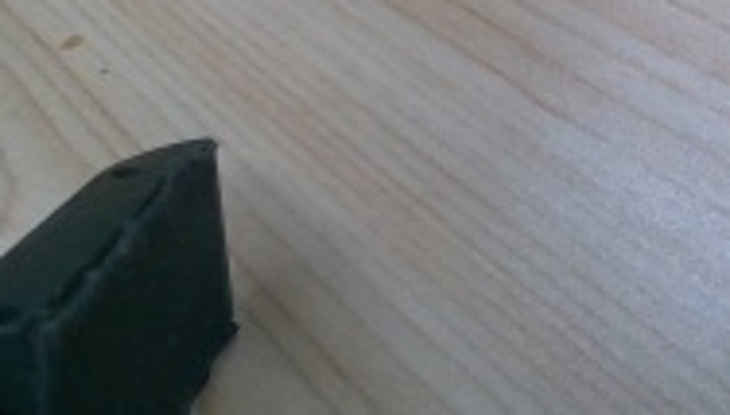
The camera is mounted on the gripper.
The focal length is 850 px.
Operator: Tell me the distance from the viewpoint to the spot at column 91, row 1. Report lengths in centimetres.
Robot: The depth is 12.8 cm.
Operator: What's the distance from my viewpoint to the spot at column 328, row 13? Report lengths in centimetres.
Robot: Approximately 12.2 cm.
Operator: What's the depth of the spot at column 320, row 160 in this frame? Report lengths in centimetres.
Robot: 11.3 cm.
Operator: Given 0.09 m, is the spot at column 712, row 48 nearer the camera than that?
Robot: Nope
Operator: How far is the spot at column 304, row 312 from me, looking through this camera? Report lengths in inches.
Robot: 4.1 in, roughly.
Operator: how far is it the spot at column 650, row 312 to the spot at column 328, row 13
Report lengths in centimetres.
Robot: That's roughly 6.1 cm.
